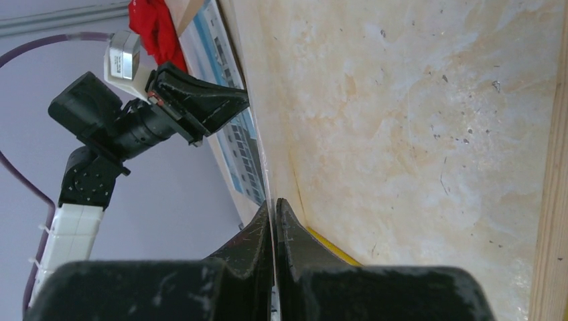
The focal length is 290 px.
Question: From where this photo was taken, how far away is the surface at (73, 169), in mm? Return JSON.
Answer: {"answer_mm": 362}

Question: How far off is the surface at (450, 148) from whoever took this picture, in mm? Return JSON.
Answer: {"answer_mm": 196}

Question: Which has the lower depth value, the surface at (13, 109) or the surface at (548, 222)? Return JSON.
Answer: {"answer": "surface at (548, 222)"}

Question: Tell me how far into the scene the surface at (27, 204) sits, measured from the camera. Report lengths in mm. Return JSON.
Answer: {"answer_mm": 725}

Question: Based on this photo, what's the distance between the surface at (548, 222) and the surface at (450, 148), in mm? Return JSON.
Answer: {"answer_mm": 66}

